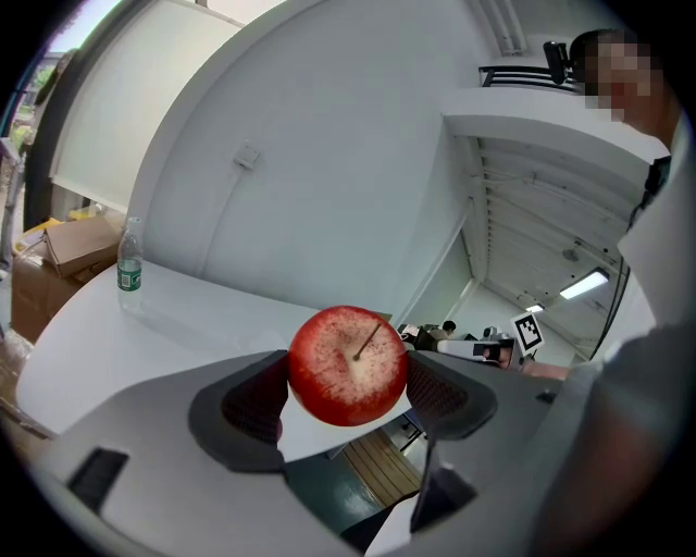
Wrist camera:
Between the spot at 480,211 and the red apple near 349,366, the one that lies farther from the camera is the spot at 480,211.
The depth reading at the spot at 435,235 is 57.6 inches.
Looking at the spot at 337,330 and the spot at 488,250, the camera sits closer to the spot at 337,330.
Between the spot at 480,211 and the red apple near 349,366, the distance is 97.5 inches.
